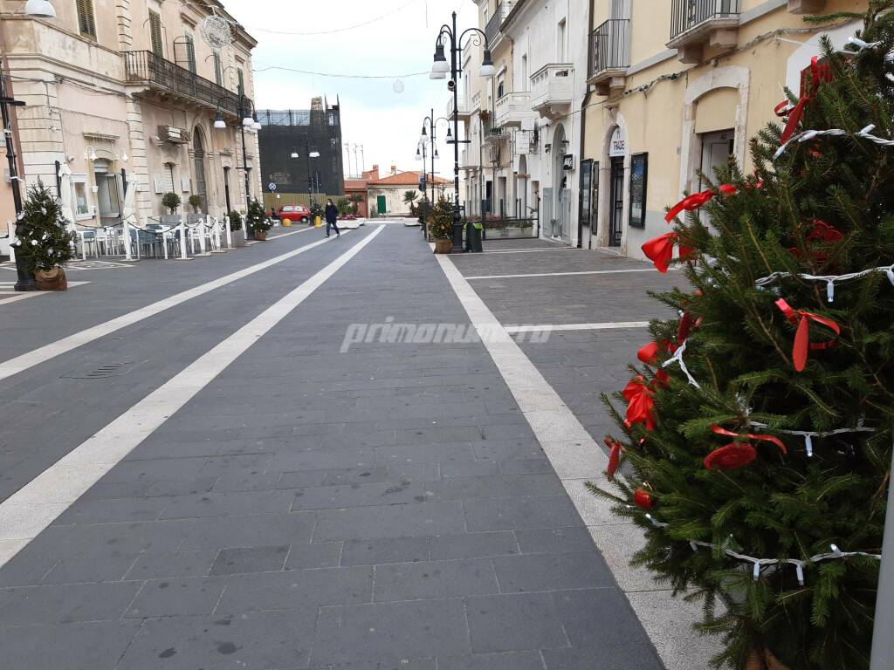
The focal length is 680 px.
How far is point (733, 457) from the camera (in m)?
1.571
